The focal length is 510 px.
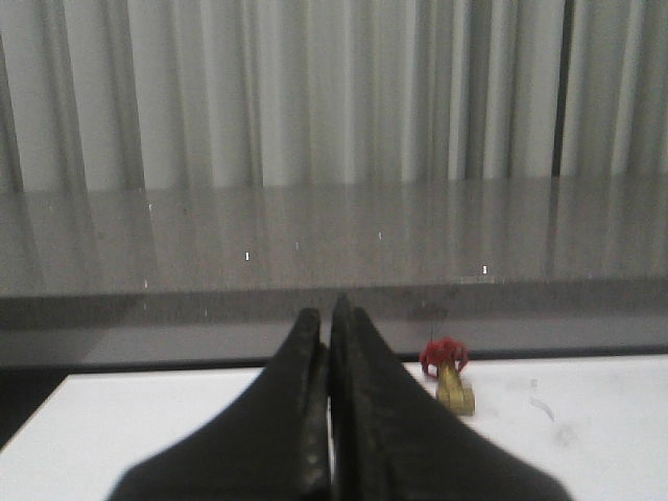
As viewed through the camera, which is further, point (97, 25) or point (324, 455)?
point (97, 25)

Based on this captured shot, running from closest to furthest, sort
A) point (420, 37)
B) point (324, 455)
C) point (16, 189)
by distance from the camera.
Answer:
point (324, 455), point (420, 37), point (16, 189)

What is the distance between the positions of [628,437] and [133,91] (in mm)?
1087

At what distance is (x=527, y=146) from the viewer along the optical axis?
117.3cm

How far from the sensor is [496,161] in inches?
46.05

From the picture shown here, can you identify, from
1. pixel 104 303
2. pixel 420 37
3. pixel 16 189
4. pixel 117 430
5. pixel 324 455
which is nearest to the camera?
pixel 324 455

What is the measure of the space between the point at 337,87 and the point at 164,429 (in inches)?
32.98

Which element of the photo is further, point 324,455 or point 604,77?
point 604,77

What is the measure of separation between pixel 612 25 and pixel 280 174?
790mm

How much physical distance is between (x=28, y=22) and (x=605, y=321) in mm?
1218

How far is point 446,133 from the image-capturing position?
1166mm

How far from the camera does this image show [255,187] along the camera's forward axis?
46.65 inches

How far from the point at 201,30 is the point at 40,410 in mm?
842

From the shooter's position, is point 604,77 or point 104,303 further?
point 604,77

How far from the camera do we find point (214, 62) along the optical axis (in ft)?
3.684

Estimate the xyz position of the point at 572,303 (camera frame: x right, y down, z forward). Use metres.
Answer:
(0.262, 0.084, 0.568)

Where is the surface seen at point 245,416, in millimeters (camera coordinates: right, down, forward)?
(-13, 28, 75)

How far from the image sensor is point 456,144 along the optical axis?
115.4cm

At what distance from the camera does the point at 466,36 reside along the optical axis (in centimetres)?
110.0

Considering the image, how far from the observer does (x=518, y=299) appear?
0.568 metres

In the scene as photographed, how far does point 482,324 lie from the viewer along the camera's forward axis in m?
0.583

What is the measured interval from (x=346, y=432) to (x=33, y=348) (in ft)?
2.033

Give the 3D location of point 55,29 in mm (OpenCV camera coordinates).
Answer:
(-602, -426, 1113)
